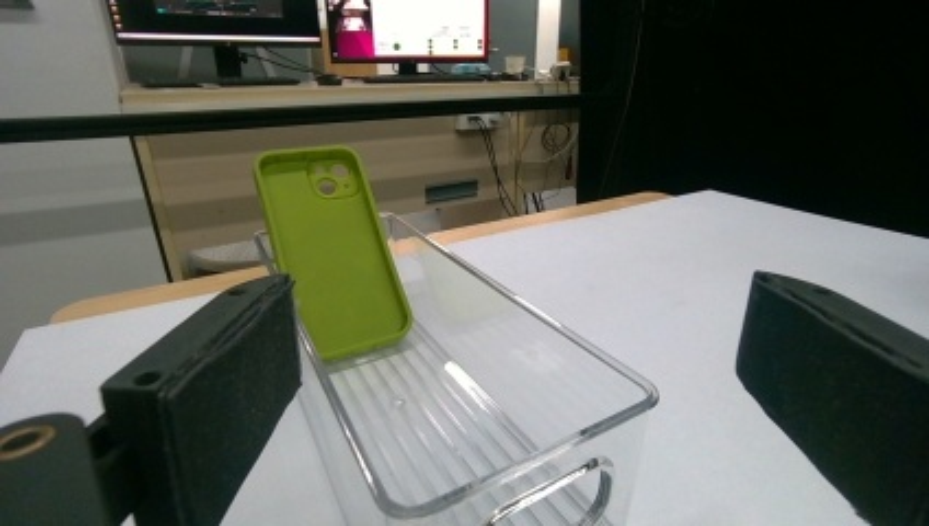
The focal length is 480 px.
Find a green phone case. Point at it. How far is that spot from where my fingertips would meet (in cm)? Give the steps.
Where the fingertips would meet: pixel (506, 293), depth ~ 11.4 cm
Green phone case: pixel (331, 255), depth ~ 32.8 cm
Forward = object depth - fingertip depth = 32.8 - 11.4 = 21.4 cm
Right of the fingertips ~ -10.2 cm
Down from the fingertips ~ -1.2 cm
Straight-line distance = sqrt(forward**2 + right**2 + down**2) = sqrt(21.4**2 + (-10.2)**2 + (-1.2)**2) = 23.7 cm
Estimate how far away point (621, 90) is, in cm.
152.5
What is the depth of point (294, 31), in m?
1.64
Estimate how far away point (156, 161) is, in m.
1.24
